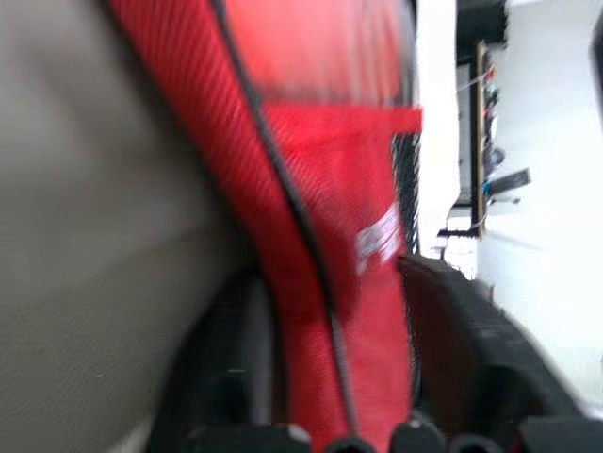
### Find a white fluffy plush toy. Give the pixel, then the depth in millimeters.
I can't see the white fluffy plush toy here.

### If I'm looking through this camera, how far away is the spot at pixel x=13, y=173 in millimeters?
63mm

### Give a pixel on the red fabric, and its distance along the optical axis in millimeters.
x=330, y=283, 95mm

